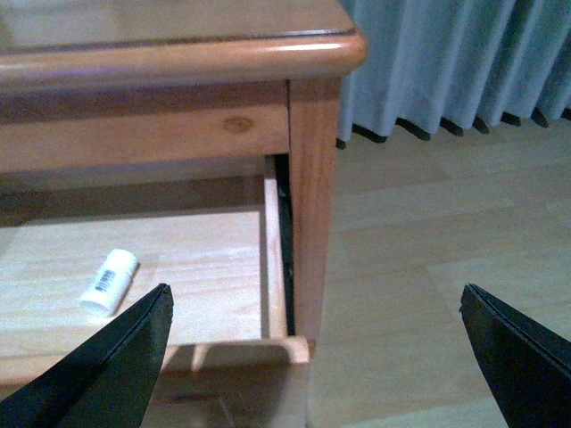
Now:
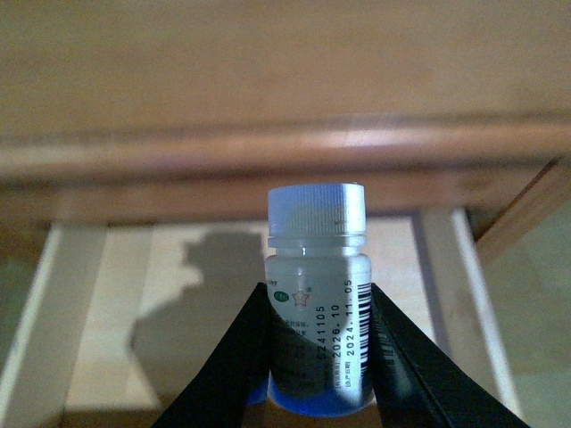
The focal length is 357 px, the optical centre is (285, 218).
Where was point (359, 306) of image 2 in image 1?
moved
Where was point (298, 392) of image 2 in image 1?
moved
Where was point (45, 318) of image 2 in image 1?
out of view
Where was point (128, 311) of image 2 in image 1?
out of view
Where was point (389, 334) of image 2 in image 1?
on the gripper
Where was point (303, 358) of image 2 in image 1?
moved
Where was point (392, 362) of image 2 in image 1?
on the gripper
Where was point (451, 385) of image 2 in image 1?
on the gripper
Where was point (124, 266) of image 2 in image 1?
out of view
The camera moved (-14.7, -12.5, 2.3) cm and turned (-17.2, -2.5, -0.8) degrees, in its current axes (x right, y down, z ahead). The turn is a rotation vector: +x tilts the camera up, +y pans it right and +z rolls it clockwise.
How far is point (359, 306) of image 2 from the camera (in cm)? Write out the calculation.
Match in image 1: it moved, so can't triangulate
Depth by eye: about 8.2 cm
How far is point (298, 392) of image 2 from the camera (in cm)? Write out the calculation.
Match in image 1: it moved, so can't triangulate
Depth by eye: about 8.2 cm
